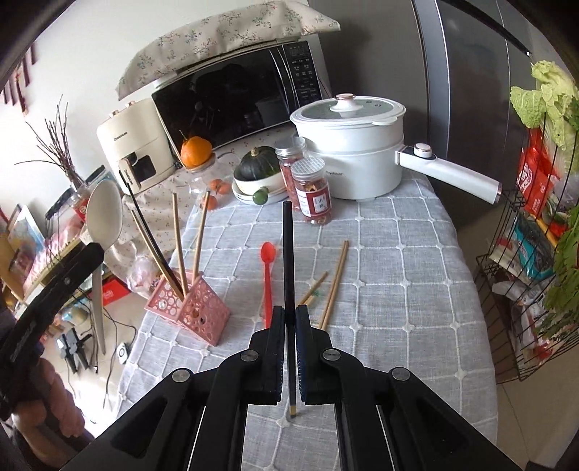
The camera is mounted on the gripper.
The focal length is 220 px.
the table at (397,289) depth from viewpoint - 29 centimetres
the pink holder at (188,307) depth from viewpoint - 25 centimetres
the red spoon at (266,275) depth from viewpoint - 35 centimetres
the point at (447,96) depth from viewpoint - 30 centimetres
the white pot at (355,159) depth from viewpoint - 35 centimetres
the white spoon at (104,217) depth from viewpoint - 12 centimetres
